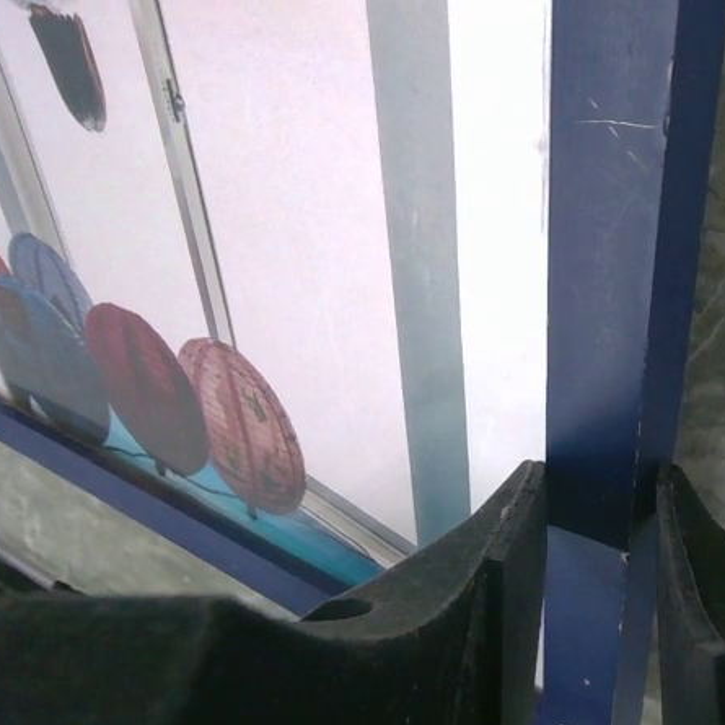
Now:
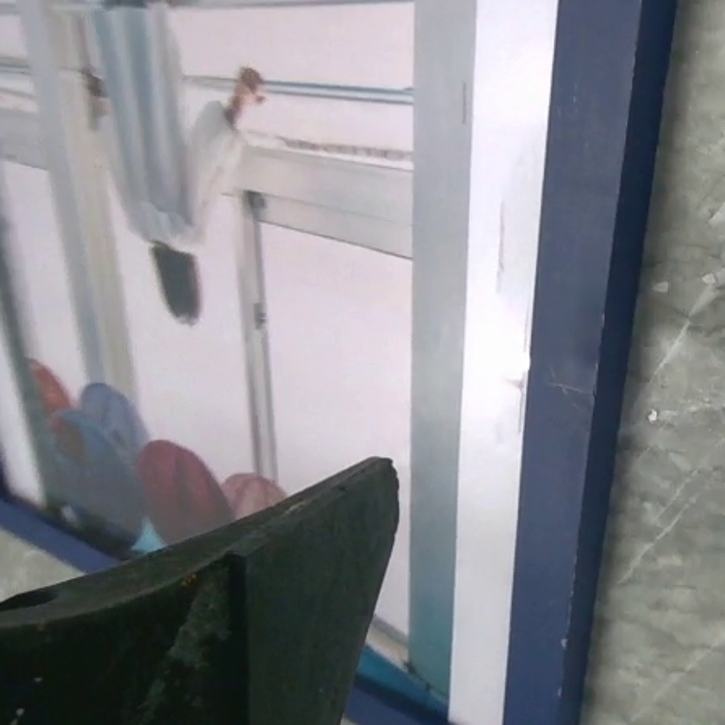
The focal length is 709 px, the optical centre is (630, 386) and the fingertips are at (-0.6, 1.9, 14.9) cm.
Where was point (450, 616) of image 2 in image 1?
[463, 478]
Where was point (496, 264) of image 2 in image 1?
out of view
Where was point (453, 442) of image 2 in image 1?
[448, 252]
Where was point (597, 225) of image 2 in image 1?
out of view
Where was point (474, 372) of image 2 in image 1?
[468, 137]
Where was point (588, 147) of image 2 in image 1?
out of view
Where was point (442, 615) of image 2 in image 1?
[450, 479]
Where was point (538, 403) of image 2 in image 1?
[571, 165]
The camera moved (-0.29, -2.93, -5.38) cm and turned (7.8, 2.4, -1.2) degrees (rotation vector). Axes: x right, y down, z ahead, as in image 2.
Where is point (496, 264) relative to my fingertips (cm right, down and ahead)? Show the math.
Same point in image 1: out of view, so can't triangulate
Estimated depth ≈ 19.3 cm
Right of the camera = (x − centre x) × depth / focal length = (496 − 630) × 19.3 / 709 = -3.6 cm
Down from the camera = (y − centre y) × depth / focal length = (264 − 386) × 19.3 / 709 = -3.3 cm
Offset = (right, down, depth) − fingertips = (-3.6, -3.3, 19.3) − (-0.6, 1.9, 14.9) = (-3.0, -5.2, 4.4) cm
Would closing now pinch that exact spot? no
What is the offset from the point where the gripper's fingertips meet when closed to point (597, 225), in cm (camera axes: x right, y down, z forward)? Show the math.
Same point in image 1: out of view, so can't triangulate
Estimated depth ≈ 17.2 cm
Right of the camera = (x − centre x) × depth / focal length = (597 − 630) × 17.2 / 709 = -0.8 cm
Down from the camera = (y − centre y) × depth / focal length = (225 − 386) × 17.2 / 709 = -3.9 cm
Offset = (right, down, depth) − fingertips = (-0.8, -3.9, 17.2) − (-0.6, 1.9, 14.9) = (-0.2, -5.8, 2.3) cm
Would closing now pinch that exact spot? no
